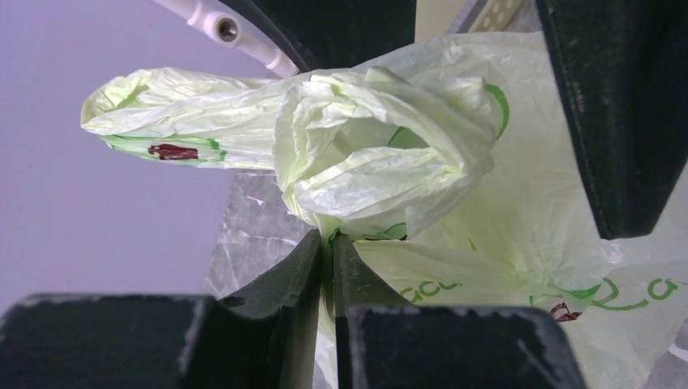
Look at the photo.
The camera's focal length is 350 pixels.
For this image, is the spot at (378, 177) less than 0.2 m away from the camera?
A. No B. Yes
B

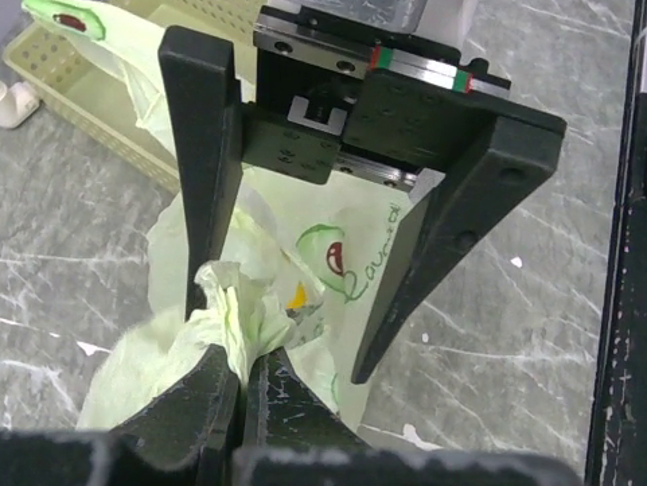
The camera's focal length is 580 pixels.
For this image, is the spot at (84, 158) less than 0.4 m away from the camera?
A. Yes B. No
B

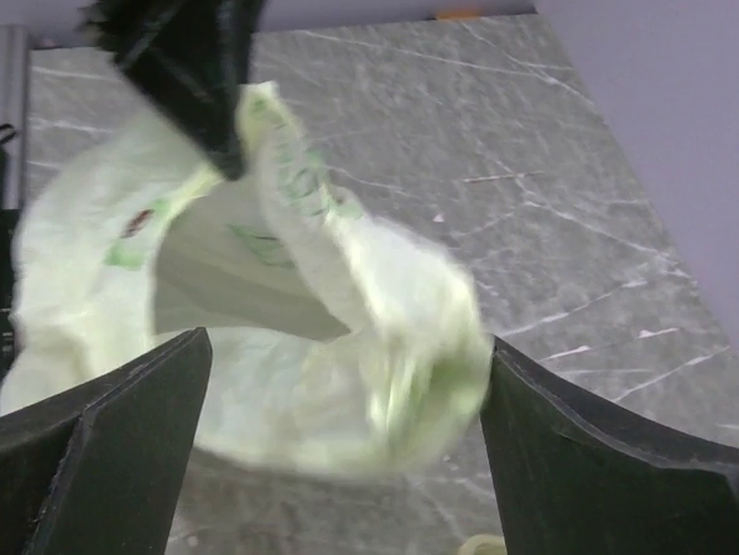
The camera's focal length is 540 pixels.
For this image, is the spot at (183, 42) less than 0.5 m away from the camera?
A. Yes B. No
A

